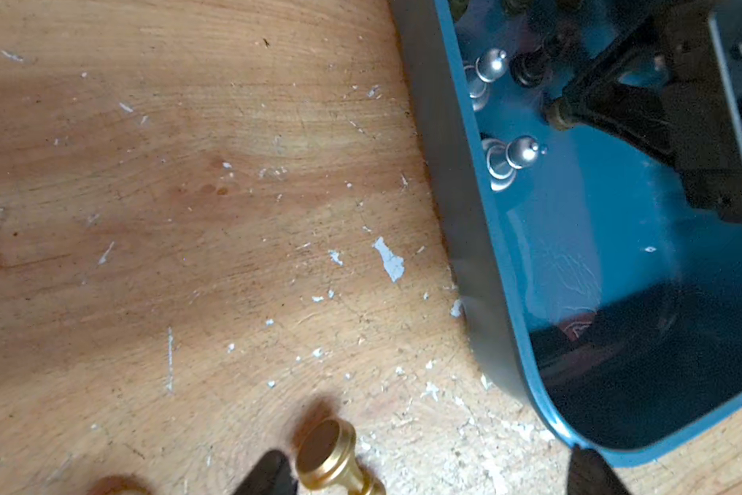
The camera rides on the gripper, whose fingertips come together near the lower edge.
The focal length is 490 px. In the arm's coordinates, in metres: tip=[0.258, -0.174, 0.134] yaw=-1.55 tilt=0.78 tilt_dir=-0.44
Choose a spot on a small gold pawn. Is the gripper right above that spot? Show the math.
Small gold pawn: at (325, 461)
Spot straight below the gripper: (308, 384)
Error right in the picture ≈ 0.003 m
Error up in the picture ≈ -0.022 m
Picture right, in the arm's axes = (cos(yaw), sin(yaw)) = (cos(-1.55), sin(-1.55)) = (0.021, -1.000)
Picture up, in the arm's axes = (-sin(yaw), cos(yaw)) = (1.000, 0.021)
Move = error right × picture right + error up × picture up = 0.003 × (0.021, -1.000) + (-0.022) × (1.000, 0.021) = (-0.022, -0.003) m
Goal = tip + move = (0.258, -0.174) + (-0.022, -0.003) = (0.236, -0.177) m
Length of the move = √((-0.022)² + (-0.003)²) = 0.022 m
Lined up (within 0.02 m)? 0.022 ≥ 0.02, so no
